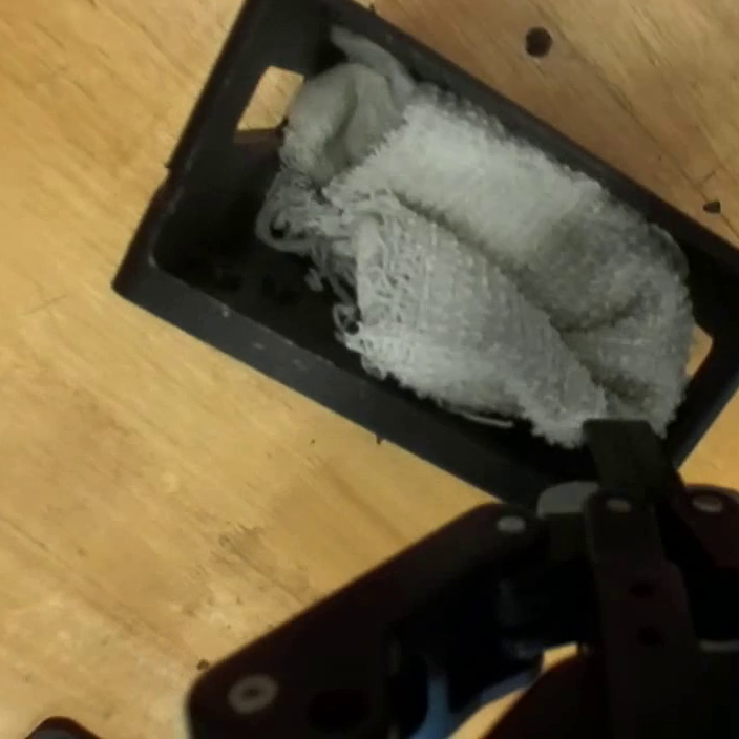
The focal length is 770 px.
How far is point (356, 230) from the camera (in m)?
0.186
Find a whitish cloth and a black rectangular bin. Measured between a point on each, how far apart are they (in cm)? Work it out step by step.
Whitish cloth: pixel (502, 275), depth ~ 18.6 cm
Black rectangular bin: pixel (204, 275), depth ~ 17.7 cm
Difference across the image ~ 6.9 cm
Depth difference = 18.6 - 17.7 = 0.9 cm
Total distance = sqrt(difference across the image**2 + depth difference**2) = sqrt(6.9**2 + 0.9**2) = 7.0 cm
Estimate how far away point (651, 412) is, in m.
0.191
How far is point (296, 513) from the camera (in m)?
0.338
